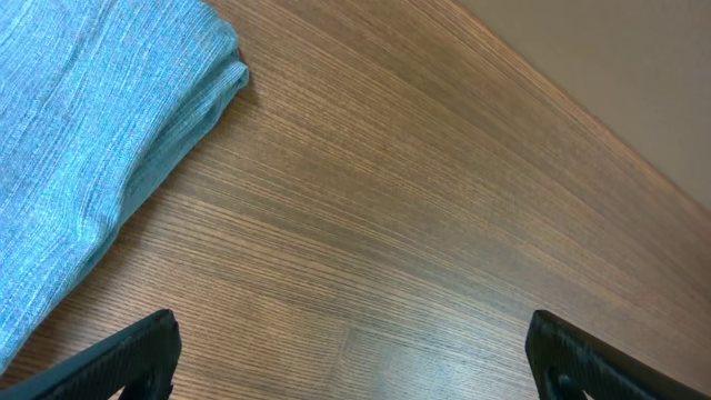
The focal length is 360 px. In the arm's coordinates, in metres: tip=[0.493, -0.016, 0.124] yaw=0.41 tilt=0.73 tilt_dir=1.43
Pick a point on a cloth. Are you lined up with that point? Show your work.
Cloth: at (124, 71)
Where the gripper would land, going straight down: (258, 285)
Error right in the image ≈ -0.074 m
Error up in the image ≈ 0.102 m
Image right, in the arm's axes = (cos(yaw), sin(yaw)) = (cos(0.41), sin(0.41)) = (0.917, 0.399)
Image up, in the arm's axes = (-sin(yaw), cos(yaw)) = (-0.399, 0.917)
Move = error right · image right + error up · image up = -0.074 · (0.917, 0.399) + 0.102 · (-0.399, 0.917) = (-0.109, 0.064) m
New position = tip + move = (0.493, -0.016) + (-0.109, 0.064) = (0.384, 0.048) m
Length of the move = √((-0.109)² + 0.064²) = 0.126 m
Lined up (within 0.02 m)? 0.126 ≥ 0.02, so no
